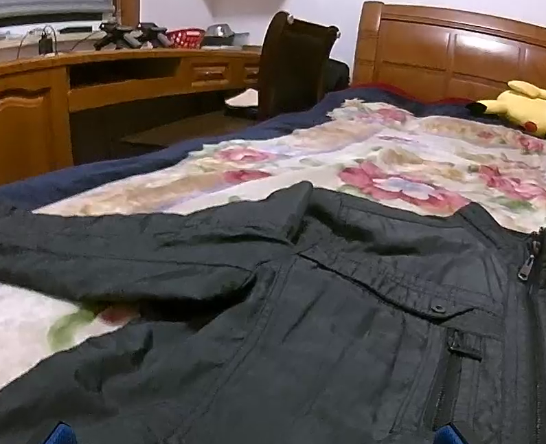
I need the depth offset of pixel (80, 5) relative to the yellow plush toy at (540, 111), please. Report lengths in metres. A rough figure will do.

by 0.2 m

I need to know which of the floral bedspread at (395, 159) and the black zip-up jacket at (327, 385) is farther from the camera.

The floral bedspread is further away.

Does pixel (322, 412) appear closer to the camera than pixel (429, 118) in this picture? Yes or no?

yes

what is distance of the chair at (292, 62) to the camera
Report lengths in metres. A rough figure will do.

1.3 m.

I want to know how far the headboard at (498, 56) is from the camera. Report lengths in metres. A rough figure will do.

It's roughly 1.4 m from the lens.

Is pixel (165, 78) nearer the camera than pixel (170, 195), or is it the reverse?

The closer one is pixel (170, 195).

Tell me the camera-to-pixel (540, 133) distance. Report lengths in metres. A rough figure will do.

I'd say 1.3 m.

